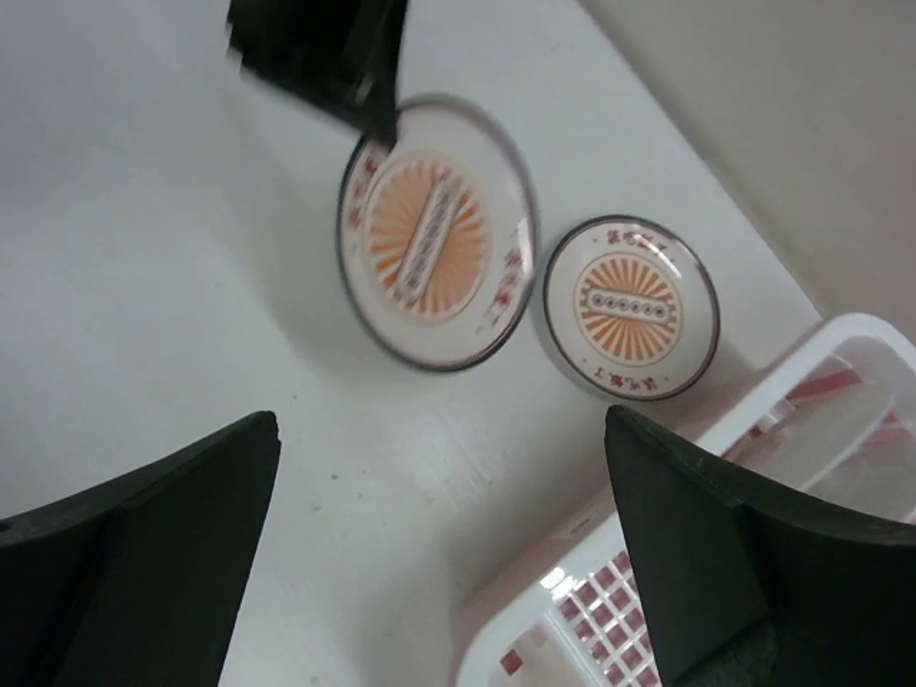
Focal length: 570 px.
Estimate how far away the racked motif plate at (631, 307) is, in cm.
55.4
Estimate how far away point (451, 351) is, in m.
0.41
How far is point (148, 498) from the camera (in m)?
0.09
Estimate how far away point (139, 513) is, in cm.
8.5
